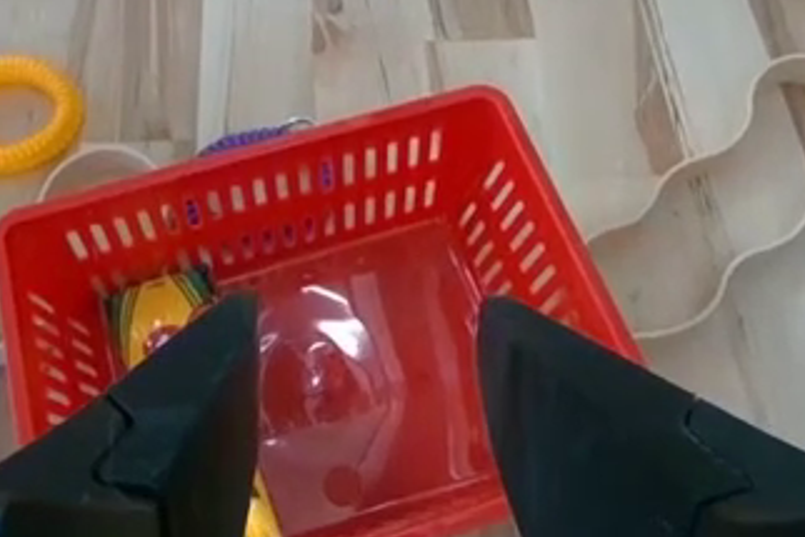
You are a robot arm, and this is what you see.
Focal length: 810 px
If a person nudged the red basket at [391, 216] into line with the gripper, toward which side of the image would they nudge it? -> left
Hey, if I nudge the gripper 390 mm forward, are the fingertips going to end up past the red basket at [391, 216]? (Y/N) -> Y
